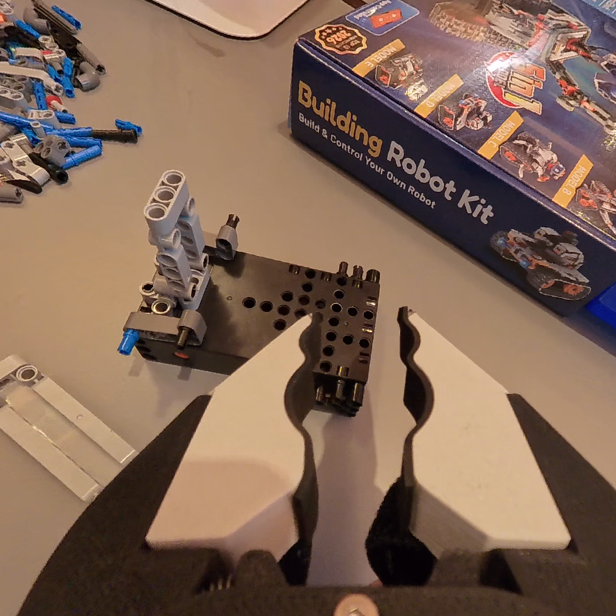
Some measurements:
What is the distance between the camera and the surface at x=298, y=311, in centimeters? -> The camera is 18.6 cm from the surface at x=298, y=311.
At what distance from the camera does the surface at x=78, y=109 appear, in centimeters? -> Roughly 28.3 cm from the viewpoint.
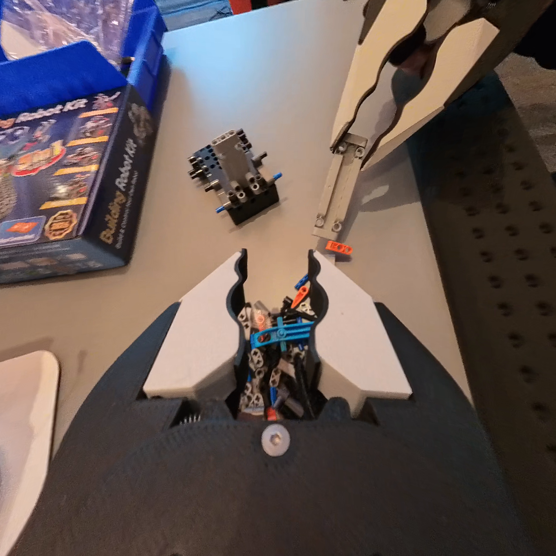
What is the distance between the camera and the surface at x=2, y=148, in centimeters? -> The camera is 28.2 cm from the surface at x=2, y=148.
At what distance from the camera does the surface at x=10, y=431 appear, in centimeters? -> Roughly 21.4 cm from the viewpoint.
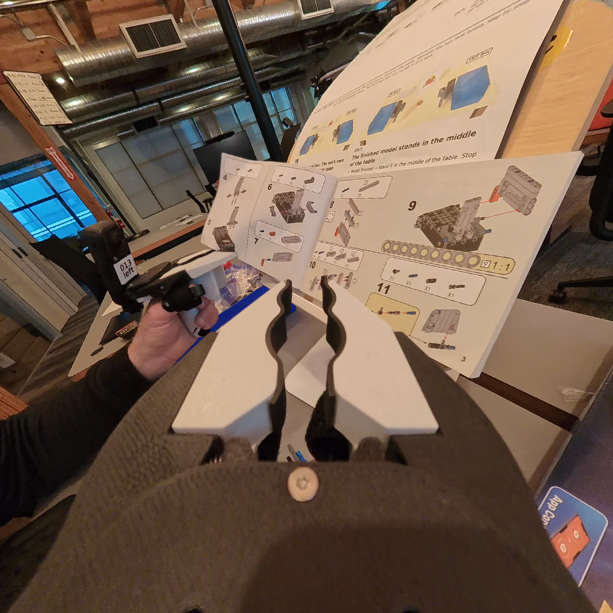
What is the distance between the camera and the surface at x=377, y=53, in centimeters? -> The camera is 30.6 cm from the surface at x=377, y=53.
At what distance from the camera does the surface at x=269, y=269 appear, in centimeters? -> Roughly 29.4 cm from the viewpoint.
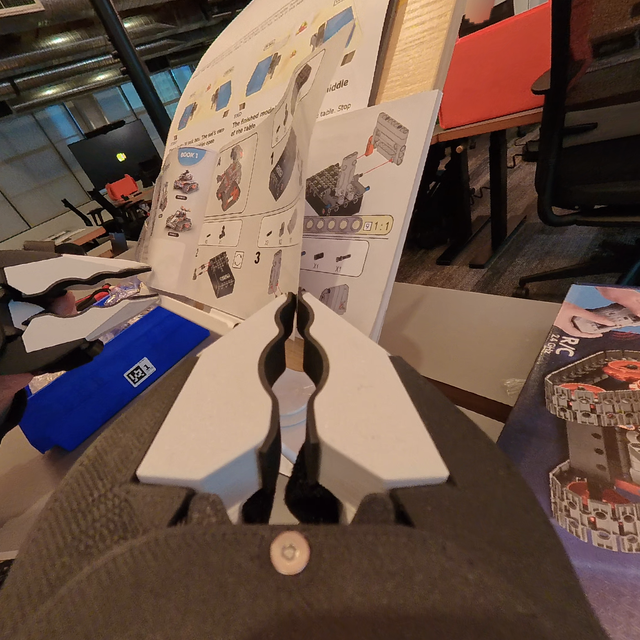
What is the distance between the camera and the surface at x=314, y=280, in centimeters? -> The camera is 18.2 cm from the surface at x=314, y=280.
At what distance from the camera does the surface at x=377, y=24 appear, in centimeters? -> Roughly 17.8 cm from the viewpoint.
